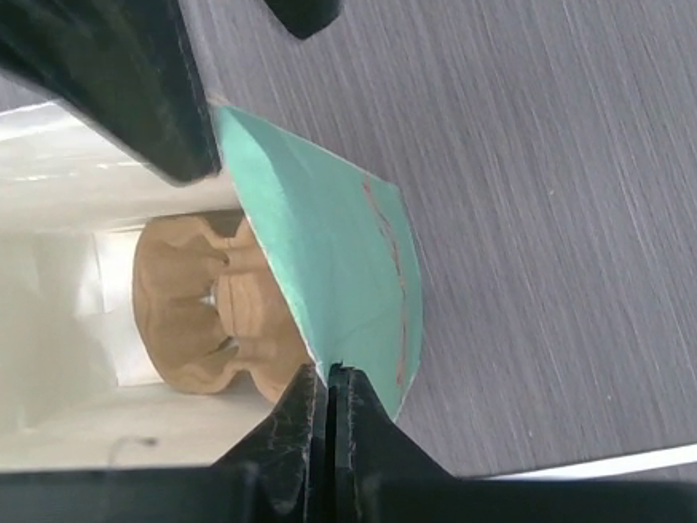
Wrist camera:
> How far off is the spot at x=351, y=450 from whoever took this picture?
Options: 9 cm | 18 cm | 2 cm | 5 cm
9 cm
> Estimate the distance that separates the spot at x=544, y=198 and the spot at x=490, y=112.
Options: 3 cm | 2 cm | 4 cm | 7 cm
7 cm
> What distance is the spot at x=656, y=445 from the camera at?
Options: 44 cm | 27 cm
44 cm
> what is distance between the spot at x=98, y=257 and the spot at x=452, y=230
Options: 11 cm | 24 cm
24 cm
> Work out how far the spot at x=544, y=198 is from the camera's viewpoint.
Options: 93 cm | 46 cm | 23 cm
46 cm
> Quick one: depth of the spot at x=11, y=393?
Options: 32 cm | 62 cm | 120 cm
32 cm
